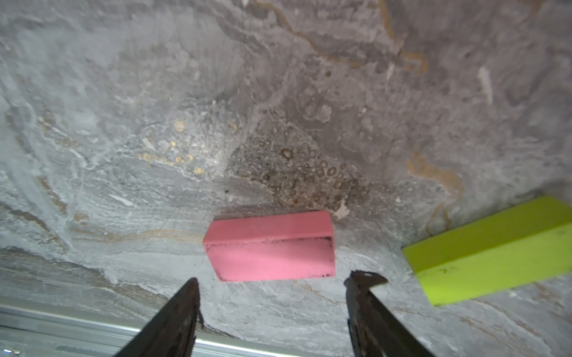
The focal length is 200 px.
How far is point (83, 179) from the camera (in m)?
0.096
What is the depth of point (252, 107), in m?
0.074
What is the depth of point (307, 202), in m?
0.094
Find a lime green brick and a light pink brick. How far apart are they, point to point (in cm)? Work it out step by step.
Lime green brick: pixel (492, 253), depth ≈ 8.1 cm
Light pink brick: pixel (270, 247), depth ≈ 8.8 cm
Difference in the image plane ≈ 9.1 cm
Depth difference = 8.8 - 8.1 = 0.7 cm
Distance = √(difference in the image plane² + depth difference²) = √(9.1² + 0.7²) = 9.1 cm
